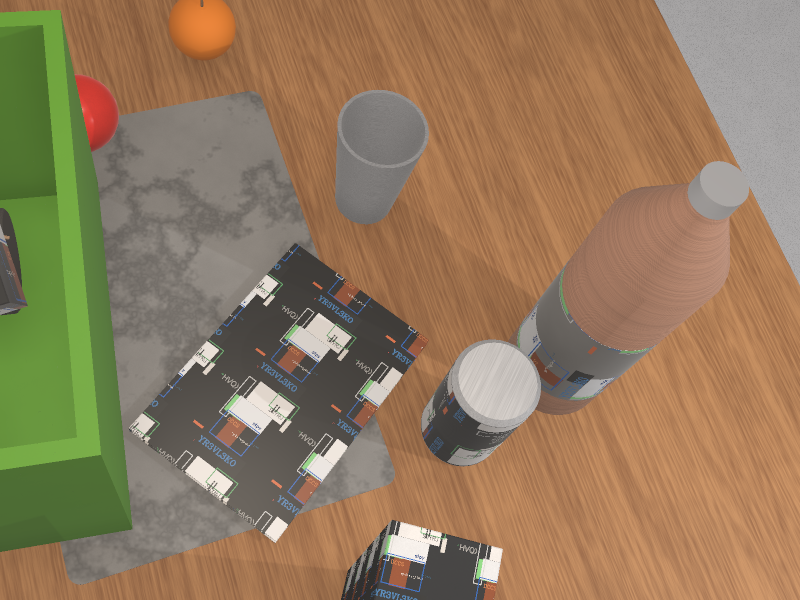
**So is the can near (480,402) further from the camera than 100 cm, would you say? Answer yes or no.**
no

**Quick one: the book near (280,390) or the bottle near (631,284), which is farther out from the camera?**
the book

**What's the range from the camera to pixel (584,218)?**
89.6 cm

